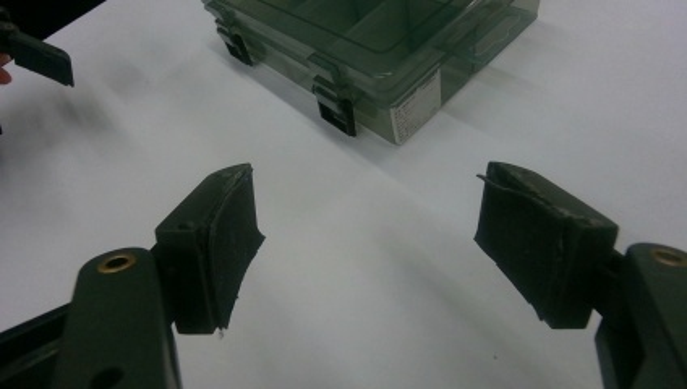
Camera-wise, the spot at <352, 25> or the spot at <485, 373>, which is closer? The spot at <485, 373>.
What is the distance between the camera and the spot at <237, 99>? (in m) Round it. About 0.25 m.
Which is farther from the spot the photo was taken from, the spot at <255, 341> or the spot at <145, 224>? The spot at <145, 224>.
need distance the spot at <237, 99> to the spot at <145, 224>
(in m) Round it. About 0.10 m.
